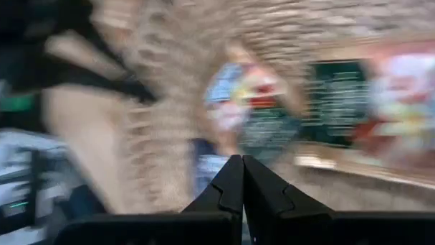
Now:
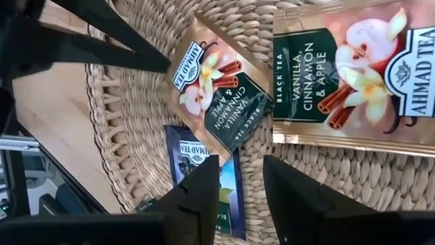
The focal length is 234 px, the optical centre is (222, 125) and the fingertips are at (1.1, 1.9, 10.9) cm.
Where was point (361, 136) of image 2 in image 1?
[391, 167]
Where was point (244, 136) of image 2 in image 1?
[273, 156]
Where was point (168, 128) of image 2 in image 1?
[197, 142]
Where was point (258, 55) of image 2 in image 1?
[294, 79]
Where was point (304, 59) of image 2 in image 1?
[342, 87]
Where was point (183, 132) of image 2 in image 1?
[209, 147]
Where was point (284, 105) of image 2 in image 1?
[317, 129]
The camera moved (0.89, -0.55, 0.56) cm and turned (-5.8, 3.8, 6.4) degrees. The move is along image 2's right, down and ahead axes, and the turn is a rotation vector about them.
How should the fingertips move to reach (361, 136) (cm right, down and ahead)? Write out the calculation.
In image 1: (391, 167)
Lens distortion: small
Corrected for the turn = (391, 167) rotated by (5.8, -3.8, -6.4) degrees = (369, 124)
Shift in y = 124 - 136 = -12 px
Pixels from centre = 124 - 125 = -1 px
Depth = (focal length * move down - pixels from centre * move ahead) / shift = (234 * (-0.55) - (-1) * 0.56) / (-12) = (-128.7 - (-0.56)) / (-12) = -128.14 / (-12) = 10.7 cm
Right of the camera = (x - centre x) * depth / focal length = (361 - 222) * 10.7 / 234 = 6.4 cm
Down from the camera = (y - centre y) * depth / focal length = (136 - 125) * 10.7 / 234 = 0.5 cm
From the fingertips = (right, down, depth) - fingertips = (6.4, 0.5, 10.7) - (1.1, 1.9, 10.9) = (5.3, -1.4, -0.2) cm
Is that point where the fingertips would close? no
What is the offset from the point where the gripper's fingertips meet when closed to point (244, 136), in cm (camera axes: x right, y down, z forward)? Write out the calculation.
In image 1: (273, 156)
Lens distortion: small
Corrected for the turn = (273, 156) rotated by (5.8, -3.8, -6.4) degrees = (258, 127)
Shift in x = 258 - 244 = 14 px
Pixels from centre = 258 - 222 = 36 px
Depth = (focal length * move right - pixels from centre * move ahead) / shift = (234 * 0.89 - 36 * 0.56) / 14 = (208.26 - 20.16) / 14 = 188.1 / 14 = 13.4 cm
Right of the camera = (x - centre x) * depth / focal length = (244 - 222) * 13.4 / 234 = 1.3 cm
Down from the camera = (y - centre y) * depth / focal length = (136 - 125) * 13.4 / 234 = 0.6 cm
From the fingertips = (right, down, depth) - fingertips = (1.3, 0.6, 13.4) - (1.1, 1.9, 10.9) = (0.2, -1.3, 2.5) cm
Is that point where the fingertips would close? no
